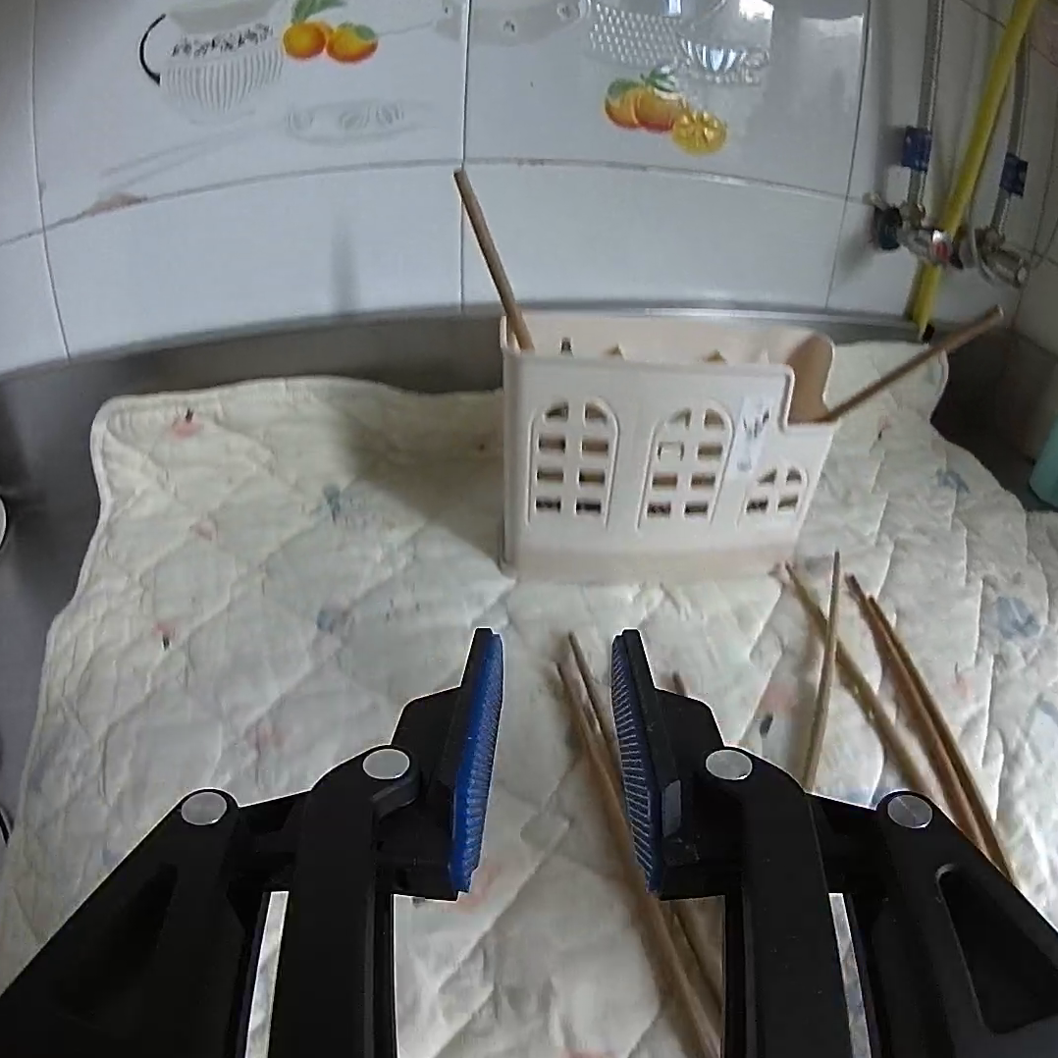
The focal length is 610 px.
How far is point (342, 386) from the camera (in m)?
0.405
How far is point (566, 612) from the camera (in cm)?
34.0
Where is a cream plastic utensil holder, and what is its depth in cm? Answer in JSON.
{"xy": [657, 456], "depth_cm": 31.6}
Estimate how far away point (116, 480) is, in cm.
38.2
